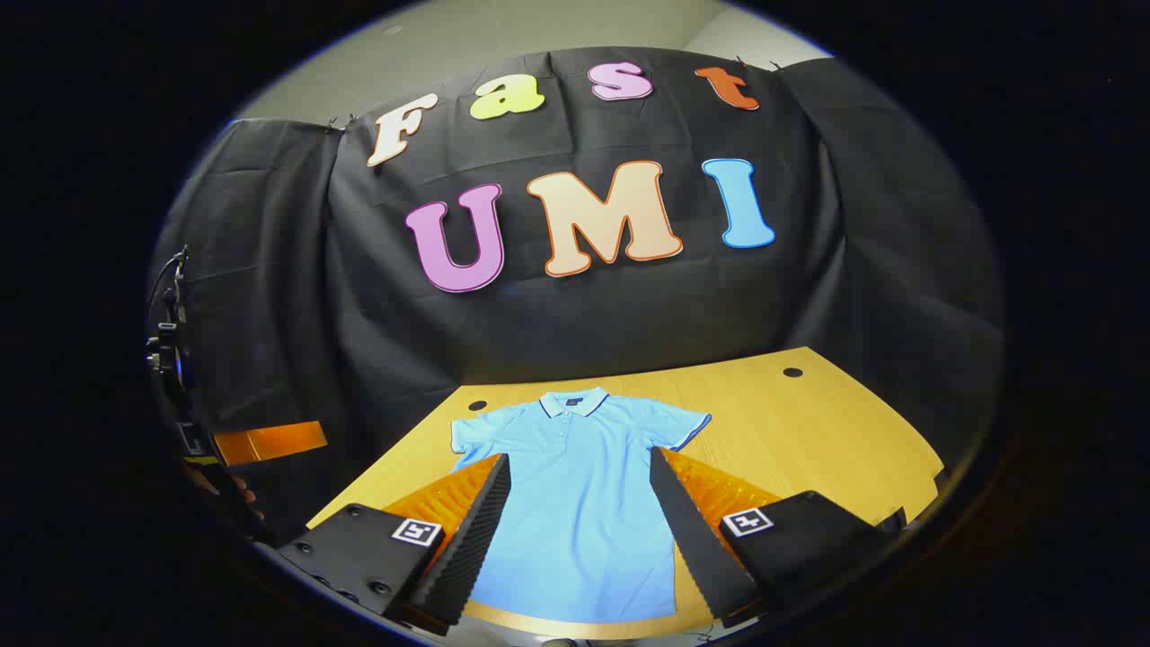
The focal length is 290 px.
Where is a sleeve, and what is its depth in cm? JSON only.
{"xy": [668, 423], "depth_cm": 53.2}
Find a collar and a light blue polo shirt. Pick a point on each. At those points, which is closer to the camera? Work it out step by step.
Collar: pixel (552, 401), depth ≈ 71.6 cm
Light blue polo shirt: pixel (572, 546), depth ≈ 27.9 cm
Compare the depths: 27.9 < 71.6
Closer: light blue polo shirt
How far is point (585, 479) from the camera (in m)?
0.417
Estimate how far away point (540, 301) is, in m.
0.762
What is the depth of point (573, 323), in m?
0.776
